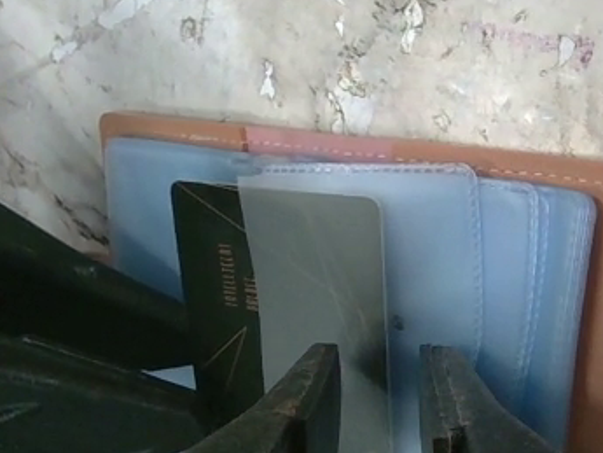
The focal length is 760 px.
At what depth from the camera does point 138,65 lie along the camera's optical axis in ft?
0.70

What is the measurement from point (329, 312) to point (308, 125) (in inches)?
1.65

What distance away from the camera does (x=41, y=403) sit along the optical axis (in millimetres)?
165

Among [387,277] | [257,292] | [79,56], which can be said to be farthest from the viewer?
[79,56]

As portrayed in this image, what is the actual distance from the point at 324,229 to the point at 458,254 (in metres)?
0.03

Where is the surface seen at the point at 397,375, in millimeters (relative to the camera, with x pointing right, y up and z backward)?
(20, -31, -156)

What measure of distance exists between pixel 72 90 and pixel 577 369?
172 mm

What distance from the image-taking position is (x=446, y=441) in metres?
0.10

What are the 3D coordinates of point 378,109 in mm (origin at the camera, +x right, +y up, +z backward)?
(16, 24, -157)

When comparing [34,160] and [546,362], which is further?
[34,160]

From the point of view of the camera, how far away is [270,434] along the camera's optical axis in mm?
96

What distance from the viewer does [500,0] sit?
133 millimetres

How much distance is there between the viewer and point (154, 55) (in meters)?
0.21

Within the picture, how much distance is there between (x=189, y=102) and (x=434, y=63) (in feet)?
0.25

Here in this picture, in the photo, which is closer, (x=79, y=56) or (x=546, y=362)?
(x=546, y=362)

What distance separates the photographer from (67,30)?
0.770 feet

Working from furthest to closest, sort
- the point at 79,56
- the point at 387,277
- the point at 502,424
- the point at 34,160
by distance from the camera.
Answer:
the point at 34,160, the point at 79,56, the point at 387,277, the point at 502,424

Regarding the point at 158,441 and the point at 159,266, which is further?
the point at 159,266

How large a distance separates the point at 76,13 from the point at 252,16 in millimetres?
73

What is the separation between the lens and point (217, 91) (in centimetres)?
19.2

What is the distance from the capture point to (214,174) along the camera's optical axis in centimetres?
18.5

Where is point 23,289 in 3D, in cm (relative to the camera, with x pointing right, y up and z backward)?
(-6.4, -1.5, -18.9)

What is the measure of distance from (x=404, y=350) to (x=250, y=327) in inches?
1.59
